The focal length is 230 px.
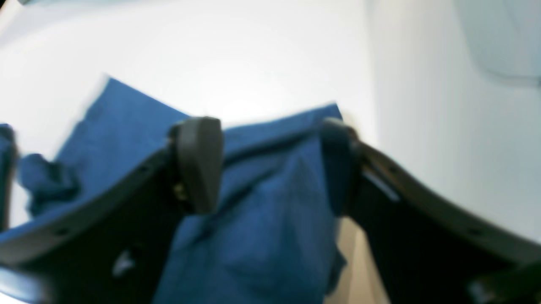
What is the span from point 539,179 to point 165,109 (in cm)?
37.3

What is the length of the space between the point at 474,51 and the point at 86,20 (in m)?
0.57

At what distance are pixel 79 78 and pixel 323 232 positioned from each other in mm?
406

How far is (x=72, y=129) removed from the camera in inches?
12.14

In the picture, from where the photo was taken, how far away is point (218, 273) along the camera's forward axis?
0.20 m

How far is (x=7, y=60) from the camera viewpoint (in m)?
0.41

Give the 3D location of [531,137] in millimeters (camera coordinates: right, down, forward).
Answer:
(225, -13, 197)

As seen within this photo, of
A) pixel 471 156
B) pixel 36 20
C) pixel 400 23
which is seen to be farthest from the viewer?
pixel 36 20

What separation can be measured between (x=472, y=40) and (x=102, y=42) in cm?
50.1

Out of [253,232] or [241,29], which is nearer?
[253,232]

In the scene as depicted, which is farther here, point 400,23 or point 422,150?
point 400,23

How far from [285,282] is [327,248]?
4.4 centimetres

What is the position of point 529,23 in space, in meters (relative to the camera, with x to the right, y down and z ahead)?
(0.250, -0.125, 0.217)

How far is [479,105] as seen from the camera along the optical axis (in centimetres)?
21.6

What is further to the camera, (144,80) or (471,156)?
(144,80)

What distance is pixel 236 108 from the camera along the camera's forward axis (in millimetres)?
269

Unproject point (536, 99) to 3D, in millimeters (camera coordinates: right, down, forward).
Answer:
(243, -49, 207)

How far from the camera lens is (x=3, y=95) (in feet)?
1.21

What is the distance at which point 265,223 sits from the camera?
205 millimetres

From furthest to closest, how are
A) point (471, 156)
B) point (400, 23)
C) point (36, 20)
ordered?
point (36, 20), point (400, 23), point (471, 156)

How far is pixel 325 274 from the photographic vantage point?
182mm

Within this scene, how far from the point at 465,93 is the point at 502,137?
0.05 metres

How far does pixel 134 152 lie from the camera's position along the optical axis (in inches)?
10.75
